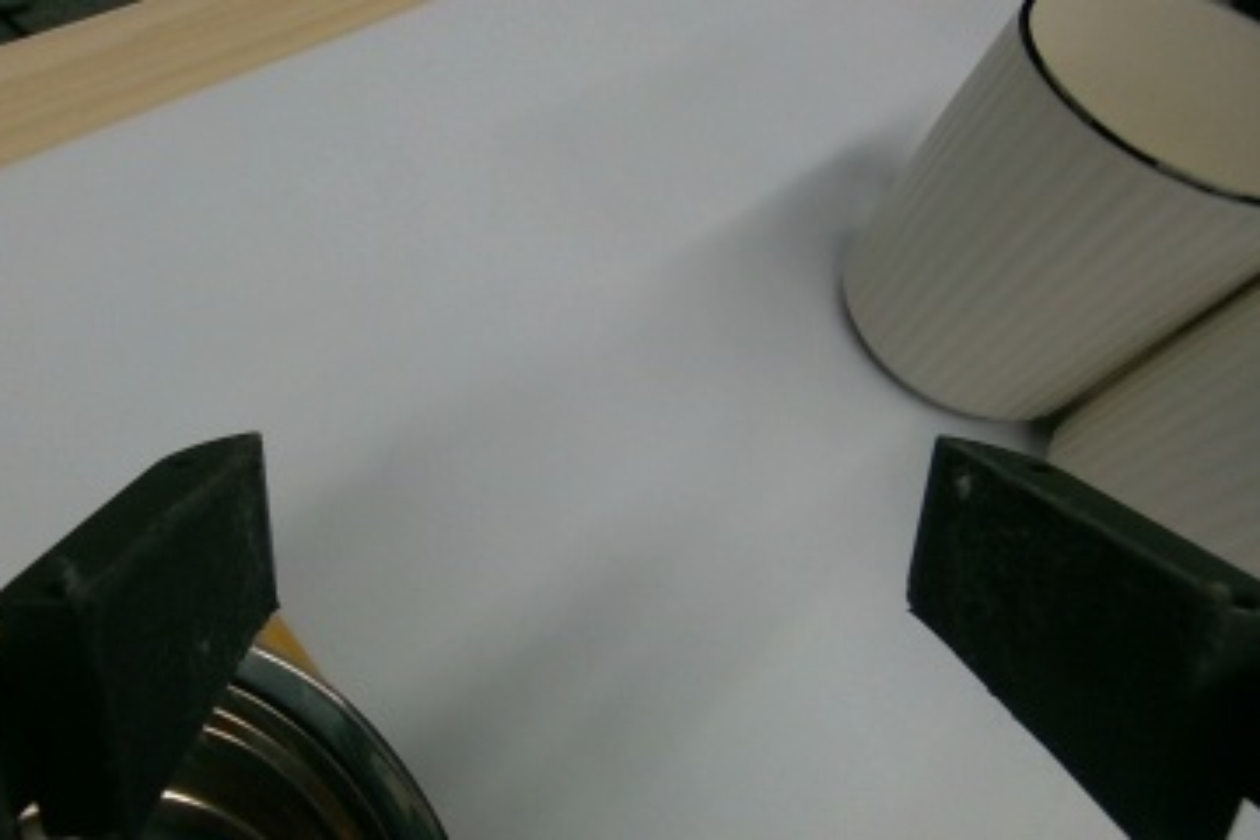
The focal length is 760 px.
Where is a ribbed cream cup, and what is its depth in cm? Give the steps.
Pixel: (1062, 236)
Endpoints: (946, 109), (1219, 299)
Size in pixels = √((1219 - 946)² + (299 - 109)²) = 333 px
Physical size ≈ 7.9 cm
Depth = focal length × physical size / size in pixels = 760 × 7.9 / 333 = 18.0 cm
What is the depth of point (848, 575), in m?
0.208
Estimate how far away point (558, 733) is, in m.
0.178
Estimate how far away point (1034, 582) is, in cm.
7.9
